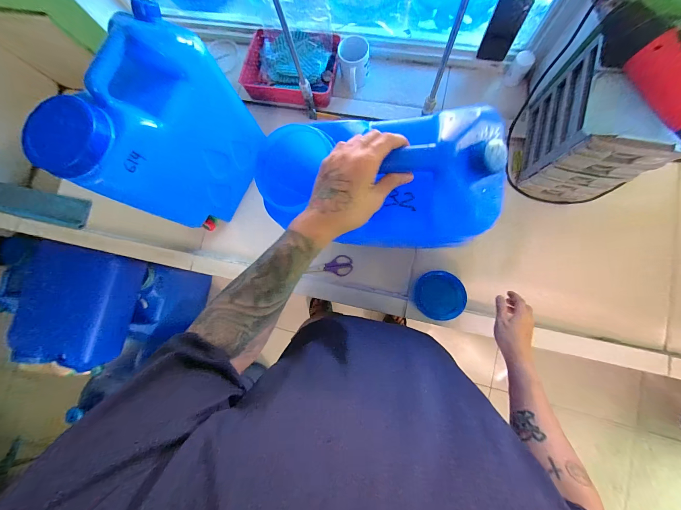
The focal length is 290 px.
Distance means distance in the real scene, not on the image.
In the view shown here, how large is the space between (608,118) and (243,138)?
0.708 m

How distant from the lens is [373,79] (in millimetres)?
817

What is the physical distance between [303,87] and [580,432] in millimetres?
1740

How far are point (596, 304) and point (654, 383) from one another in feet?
3.133

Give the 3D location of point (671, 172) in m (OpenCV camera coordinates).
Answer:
(0.800, -0.200, 0.694)

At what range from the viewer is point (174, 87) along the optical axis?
494mm

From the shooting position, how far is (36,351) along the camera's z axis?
958 millimetres

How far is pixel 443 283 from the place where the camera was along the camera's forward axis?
72.0cm

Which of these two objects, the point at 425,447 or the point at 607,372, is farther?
the point at 607,372

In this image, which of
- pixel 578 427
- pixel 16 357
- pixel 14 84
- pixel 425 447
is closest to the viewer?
pixel 425 447

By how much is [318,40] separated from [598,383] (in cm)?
179.7

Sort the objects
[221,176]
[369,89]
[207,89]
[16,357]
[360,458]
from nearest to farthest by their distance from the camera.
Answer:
1. [360,458]
2. [207,89]
3. [221,176]
4. [369,89]
5. [16,357]

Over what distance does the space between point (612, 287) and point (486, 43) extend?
0.683m

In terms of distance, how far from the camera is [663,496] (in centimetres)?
129.5

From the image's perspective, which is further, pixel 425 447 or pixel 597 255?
pixel 597 255

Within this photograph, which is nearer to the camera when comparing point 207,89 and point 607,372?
point 207,89

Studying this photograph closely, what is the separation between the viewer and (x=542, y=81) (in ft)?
2.245

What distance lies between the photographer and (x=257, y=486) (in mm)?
158

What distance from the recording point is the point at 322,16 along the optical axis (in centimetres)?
76.1

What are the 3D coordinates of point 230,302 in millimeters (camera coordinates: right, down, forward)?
(-125, 54, 326)

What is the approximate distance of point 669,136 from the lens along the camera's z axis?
0.454 meters

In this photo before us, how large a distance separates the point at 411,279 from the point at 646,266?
0.557m

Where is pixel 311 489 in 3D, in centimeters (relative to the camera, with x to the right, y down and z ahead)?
(-1.7, 13.5, 16.6)
